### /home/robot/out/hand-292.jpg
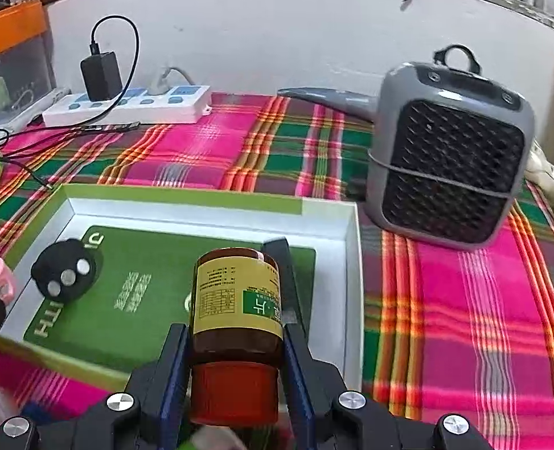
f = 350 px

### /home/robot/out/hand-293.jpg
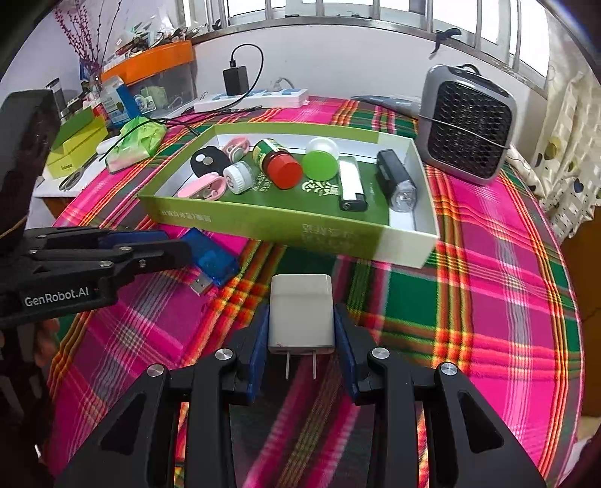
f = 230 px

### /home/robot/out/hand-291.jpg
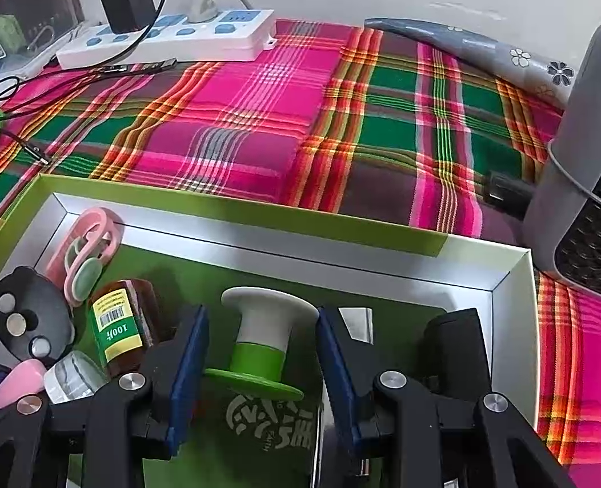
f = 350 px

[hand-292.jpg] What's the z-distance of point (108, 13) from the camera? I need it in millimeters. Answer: 517 millimeters
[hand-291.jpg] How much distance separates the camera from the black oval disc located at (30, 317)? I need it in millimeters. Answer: 117 millimeters
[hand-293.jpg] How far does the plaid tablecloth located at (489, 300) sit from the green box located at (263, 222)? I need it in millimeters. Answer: 178 millimeters
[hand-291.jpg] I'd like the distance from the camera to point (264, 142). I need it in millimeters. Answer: 198 millimeters
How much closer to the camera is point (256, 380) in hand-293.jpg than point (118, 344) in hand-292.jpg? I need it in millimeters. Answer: 116 millimeters
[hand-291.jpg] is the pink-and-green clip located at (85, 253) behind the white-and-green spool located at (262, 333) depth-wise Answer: yep
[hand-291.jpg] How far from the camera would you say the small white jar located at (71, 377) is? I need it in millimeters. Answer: 101 millimeters
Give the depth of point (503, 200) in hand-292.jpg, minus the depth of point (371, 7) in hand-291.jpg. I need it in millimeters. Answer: -179 millimeters
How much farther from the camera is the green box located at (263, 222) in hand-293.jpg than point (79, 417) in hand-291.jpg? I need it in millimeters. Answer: 90 millimeters
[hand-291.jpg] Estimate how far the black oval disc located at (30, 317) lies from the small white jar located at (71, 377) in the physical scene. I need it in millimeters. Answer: 42 millimeters
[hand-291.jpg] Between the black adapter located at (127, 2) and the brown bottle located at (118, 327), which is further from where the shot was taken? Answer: the black adapter
